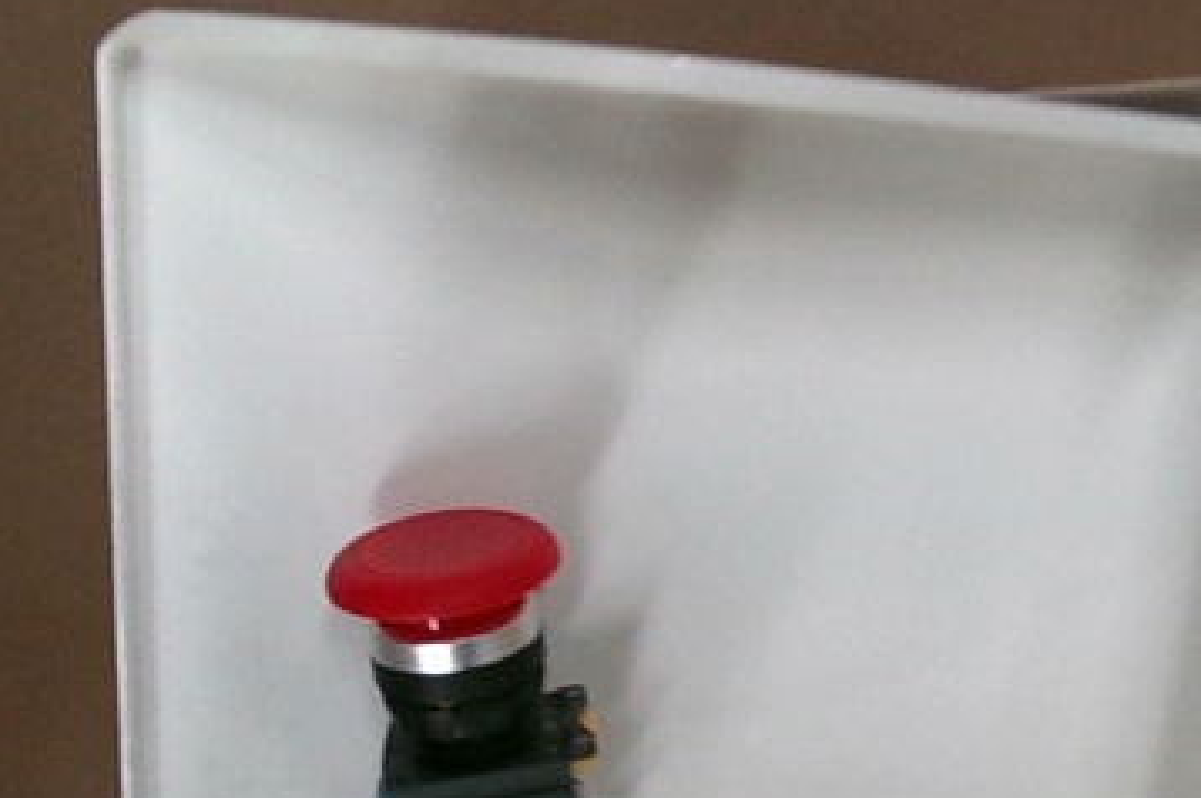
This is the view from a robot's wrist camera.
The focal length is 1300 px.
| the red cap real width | 35 mm |
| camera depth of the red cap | 204 mm |
